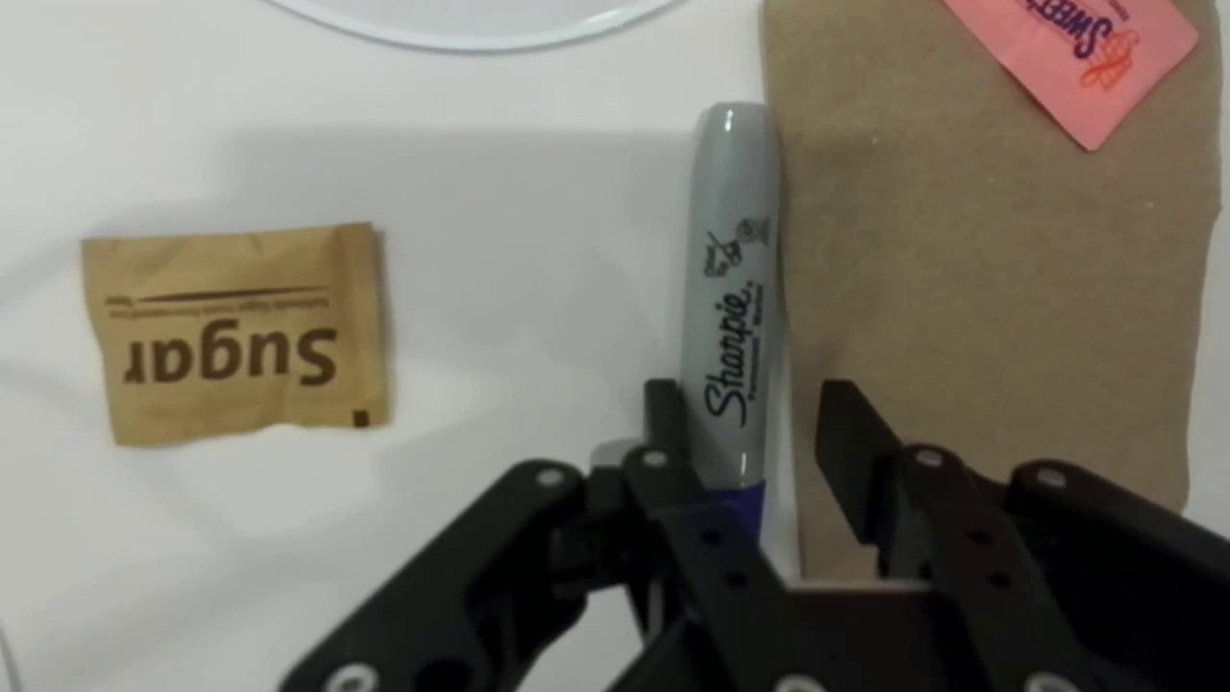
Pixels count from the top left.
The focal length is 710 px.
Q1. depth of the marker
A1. 15.7 cm

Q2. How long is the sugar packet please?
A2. 6.5 cm

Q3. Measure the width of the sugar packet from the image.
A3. 4.6 cm

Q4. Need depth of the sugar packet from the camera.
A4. 16.1 cm

